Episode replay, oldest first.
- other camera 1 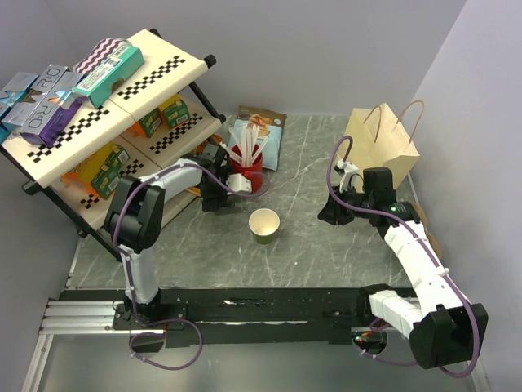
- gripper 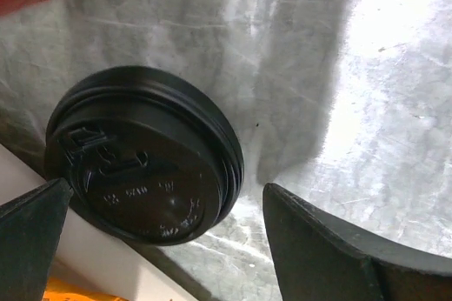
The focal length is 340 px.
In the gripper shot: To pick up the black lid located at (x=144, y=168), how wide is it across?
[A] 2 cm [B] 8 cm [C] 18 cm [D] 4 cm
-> [B] 8 cm
